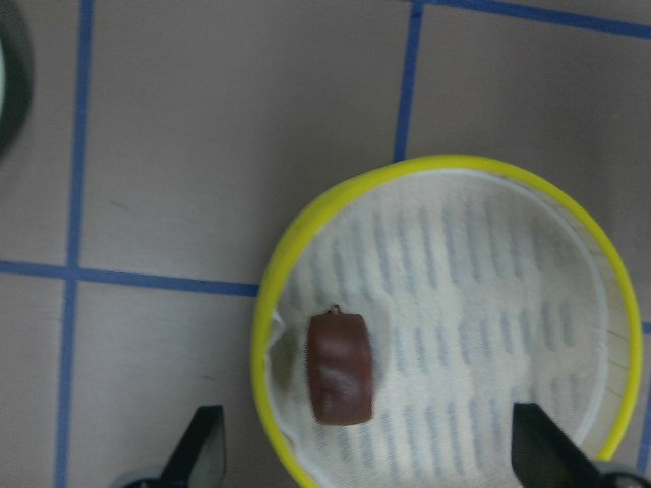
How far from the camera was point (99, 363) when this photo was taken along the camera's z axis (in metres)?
0.36

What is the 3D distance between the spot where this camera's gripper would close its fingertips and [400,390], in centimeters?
16.7

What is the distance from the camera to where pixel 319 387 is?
275 millimetres

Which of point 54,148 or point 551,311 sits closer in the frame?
point 551,311

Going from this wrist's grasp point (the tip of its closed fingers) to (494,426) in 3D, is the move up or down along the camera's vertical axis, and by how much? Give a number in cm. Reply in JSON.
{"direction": "down", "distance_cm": 6.6}

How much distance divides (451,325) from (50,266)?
0.30 meters

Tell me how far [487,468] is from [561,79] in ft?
0.97

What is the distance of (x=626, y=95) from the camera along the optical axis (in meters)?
0.38

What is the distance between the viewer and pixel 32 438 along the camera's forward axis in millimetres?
366

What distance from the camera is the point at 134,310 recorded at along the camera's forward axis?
1.192ft

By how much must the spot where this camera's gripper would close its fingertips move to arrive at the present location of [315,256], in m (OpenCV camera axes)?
(-0.022, -0.049, 0.163)

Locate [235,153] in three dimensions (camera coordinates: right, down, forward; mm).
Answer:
(-72, -69, 359)

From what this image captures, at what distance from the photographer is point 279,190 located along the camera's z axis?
364 millimetres

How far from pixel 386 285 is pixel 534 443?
204 mm

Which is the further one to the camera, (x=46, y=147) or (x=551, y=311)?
(x=46, y=147)

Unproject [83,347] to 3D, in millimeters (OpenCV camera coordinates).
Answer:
(-190, 80, 363)

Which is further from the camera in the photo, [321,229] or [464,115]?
[464,115]

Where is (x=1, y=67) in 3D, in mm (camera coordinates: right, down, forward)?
(-232, -124, 330)

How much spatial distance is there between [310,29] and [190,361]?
27.2 cm

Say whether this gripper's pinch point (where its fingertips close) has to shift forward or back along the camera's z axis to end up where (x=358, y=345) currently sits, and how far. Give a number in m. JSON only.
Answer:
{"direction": "forward", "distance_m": 0.117}

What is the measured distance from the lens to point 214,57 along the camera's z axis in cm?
35.2

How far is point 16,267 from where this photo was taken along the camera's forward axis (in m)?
0.35

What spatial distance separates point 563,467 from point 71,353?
1.177 ft

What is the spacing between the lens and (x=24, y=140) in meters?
0.35

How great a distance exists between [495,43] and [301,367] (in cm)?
28.7
